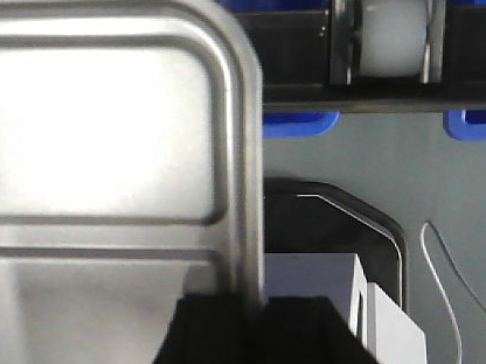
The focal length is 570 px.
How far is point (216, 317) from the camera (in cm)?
10.3
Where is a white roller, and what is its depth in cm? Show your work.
Location: (395, 14)
Opposite edges: (361, 33), (425, 33)
Span in pixels = 425 - 361 = 64 px
Actual span ≈ 2.3 cm
Distance from the camera = focal length * actual span / span in pixels = 570 * 2.3 / 64 = 20.5 cm
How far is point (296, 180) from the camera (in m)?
0.923
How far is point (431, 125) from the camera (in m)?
0.935
